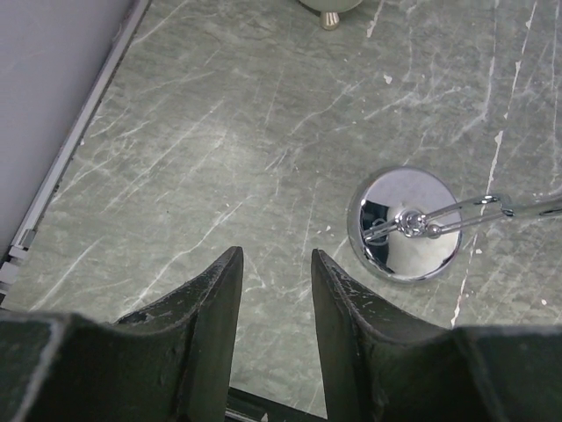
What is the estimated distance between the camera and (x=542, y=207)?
19.8 centimetres

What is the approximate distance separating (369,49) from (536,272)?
375mm

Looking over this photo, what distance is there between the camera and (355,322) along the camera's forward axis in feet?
0.247

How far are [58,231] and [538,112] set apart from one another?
25.71 inches

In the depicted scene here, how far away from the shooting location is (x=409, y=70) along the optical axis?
47.0 cm

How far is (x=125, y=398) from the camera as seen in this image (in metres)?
0.047

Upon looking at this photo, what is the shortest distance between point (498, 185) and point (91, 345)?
0.535 metres

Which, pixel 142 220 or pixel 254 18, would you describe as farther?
pixel 254 18

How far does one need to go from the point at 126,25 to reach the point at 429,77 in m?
0.407

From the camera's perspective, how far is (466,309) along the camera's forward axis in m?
0.434

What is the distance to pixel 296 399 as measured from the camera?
15.43 inches

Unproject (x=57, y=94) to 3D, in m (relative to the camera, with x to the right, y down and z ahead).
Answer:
(-0.253, -0.135, 0.387)

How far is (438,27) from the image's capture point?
487 mm

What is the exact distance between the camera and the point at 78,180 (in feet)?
1.286

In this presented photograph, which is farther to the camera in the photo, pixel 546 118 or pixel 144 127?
pixel 546 118

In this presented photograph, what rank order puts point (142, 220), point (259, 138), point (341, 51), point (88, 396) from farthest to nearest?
point (341, 51)
point (259, 138)
point (142, 220)
point (88, 396)

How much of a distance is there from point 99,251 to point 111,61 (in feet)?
0.763

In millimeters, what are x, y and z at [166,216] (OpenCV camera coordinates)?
(-133, 4, 400)

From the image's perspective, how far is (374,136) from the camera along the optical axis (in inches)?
17.69

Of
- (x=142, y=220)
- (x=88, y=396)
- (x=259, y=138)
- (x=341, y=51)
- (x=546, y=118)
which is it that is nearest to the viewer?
(x=88, y=396)

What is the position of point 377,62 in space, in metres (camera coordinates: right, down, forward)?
(0.132, -0.205, 0.465)

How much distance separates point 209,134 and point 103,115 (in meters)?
0.127

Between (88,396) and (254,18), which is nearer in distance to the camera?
(88,396)
